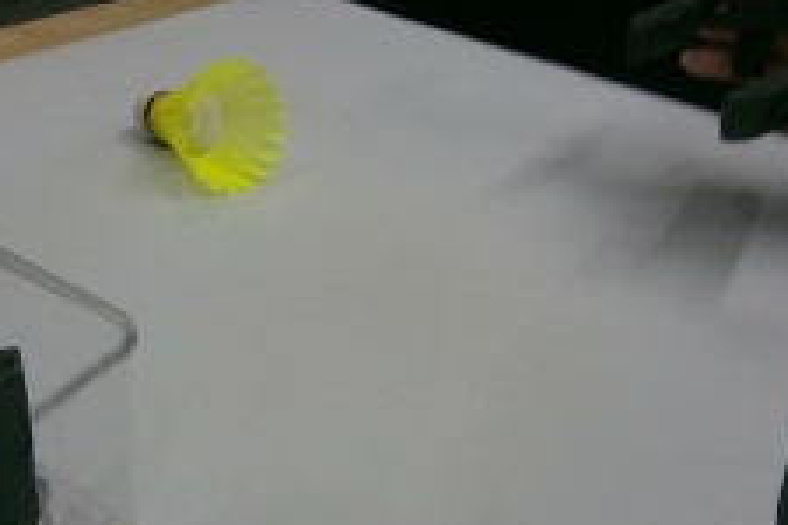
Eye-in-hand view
The breadth of the yellow shuttlecock is about six centimetres.
The yellow shuttlecock has a depth from the camera of thirty-eight centimetres.
